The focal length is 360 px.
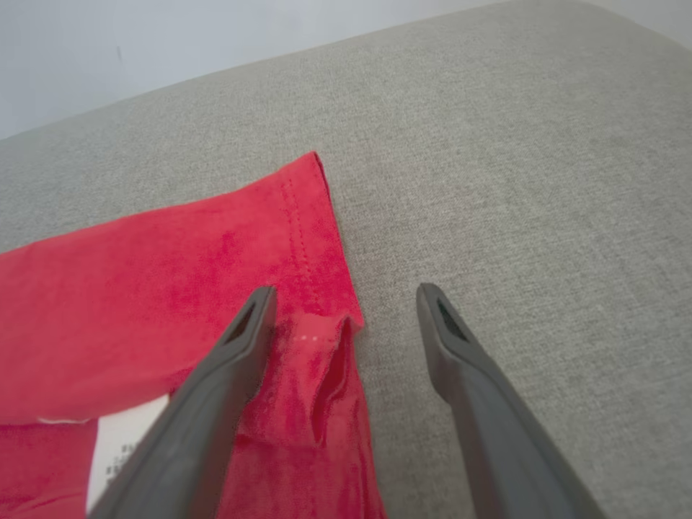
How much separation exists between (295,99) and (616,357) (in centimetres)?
21.6

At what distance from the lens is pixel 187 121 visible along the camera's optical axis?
0.240 metres

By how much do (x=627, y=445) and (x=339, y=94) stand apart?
8.60 inches

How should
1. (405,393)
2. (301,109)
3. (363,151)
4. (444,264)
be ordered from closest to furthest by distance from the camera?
(405,393) < (444,264) < (363,151) < (301,109)

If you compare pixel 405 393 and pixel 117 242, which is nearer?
pixel 405 393

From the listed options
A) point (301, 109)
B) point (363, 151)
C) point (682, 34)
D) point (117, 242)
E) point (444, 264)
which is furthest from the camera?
point (682, 34)

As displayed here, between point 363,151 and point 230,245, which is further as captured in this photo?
point 363,151

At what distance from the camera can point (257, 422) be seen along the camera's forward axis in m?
0.094

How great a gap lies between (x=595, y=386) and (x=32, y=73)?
0.624 meters

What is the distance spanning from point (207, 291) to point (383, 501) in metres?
0.092

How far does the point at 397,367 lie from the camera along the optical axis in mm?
108

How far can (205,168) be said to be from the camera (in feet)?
0.635

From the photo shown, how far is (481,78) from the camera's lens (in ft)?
0.684

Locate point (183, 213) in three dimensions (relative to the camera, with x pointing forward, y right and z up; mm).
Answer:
(159, -71, 20)

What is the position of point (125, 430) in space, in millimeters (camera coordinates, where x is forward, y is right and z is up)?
(103, -66, -51)

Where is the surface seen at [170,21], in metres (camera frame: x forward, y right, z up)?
(0.422, -0.200, 0.271)

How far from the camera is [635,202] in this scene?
133 mm

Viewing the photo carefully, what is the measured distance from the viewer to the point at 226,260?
0.139 m

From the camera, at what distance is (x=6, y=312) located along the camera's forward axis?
0.463ft

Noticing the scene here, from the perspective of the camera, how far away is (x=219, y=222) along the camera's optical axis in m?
0.152

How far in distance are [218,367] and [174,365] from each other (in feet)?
0.147

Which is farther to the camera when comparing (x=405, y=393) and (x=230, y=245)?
(x=230, y=245)

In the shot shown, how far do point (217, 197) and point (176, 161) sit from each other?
2.45 inches
